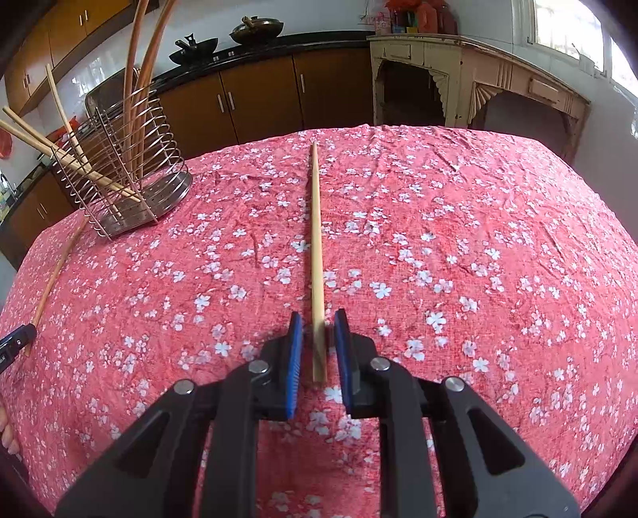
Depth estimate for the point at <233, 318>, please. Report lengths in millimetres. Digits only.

136

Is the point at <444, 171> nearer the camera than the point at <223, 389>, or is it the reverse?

point at <223, 389>

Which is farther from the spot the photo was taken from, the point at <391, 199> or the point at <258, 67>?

point at <258, 67>

